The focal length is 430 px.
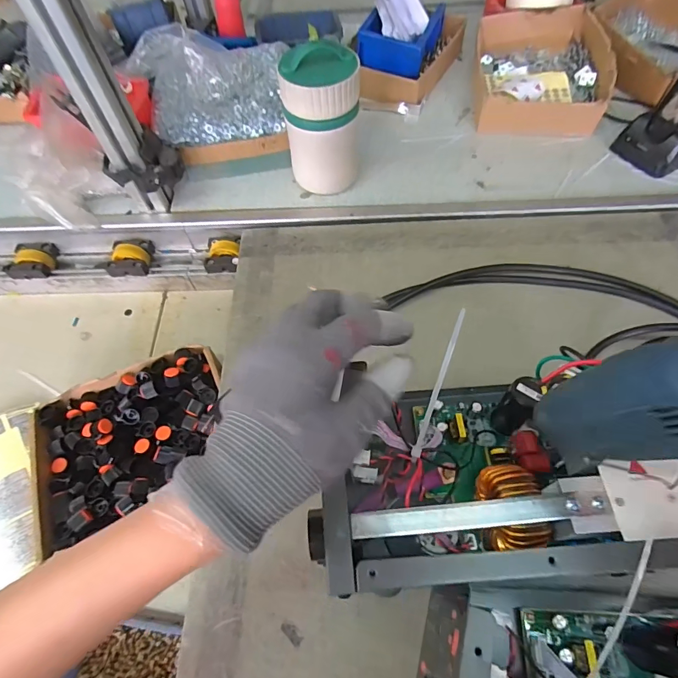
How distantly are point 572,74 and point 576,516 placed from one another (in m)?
0.709

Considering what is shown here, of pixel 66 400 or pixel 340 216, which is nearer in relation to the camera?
pixel 66 400

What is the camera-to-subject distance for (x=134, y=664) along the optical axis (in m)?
0.395

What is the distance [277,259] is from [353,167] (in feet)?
0.557

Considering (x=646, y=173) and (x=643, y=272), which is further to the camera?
(x=646, y=173)

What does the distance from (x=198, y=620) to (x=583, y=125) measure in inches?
30.56

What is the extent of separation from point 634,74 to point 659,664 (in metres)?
0.761

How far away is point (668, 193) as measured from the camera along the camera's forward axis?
0.601m

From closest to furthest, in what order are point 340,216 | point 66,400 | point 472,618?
point 472,618, point 66,400, point 340,216

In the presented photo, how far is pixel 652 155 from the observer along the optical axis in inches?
23.15

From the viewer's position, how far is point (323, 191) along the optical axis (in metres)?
0.601

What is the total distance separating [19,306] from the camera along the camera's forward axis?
2.018 ft

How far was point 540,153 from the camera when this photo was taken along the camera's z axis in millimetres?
631

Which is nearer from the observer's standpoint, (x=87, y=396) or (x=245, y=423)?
(x=245, y=423)

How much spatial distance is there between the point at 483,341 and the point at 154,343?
437mm

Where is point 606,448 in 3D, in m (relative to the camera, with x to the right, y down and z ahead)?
(0.139, 0.057, 0.223)

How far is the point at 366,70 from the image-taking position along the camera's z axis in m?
0.686

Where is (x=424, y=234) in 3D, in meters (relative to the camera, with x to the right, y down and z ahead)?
(0.112, -0.136, 0.559)

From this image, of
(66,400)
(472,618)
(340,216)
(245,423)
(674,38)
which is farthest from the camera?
(674,38)

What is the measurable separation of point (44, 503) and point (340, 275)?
0.408 m

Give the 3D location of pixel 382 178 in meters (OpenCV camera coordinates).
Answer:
(0.062, -0.228, 0.611)

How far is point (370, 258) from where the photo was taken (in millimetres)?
547

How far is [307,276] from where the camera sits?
0.537m
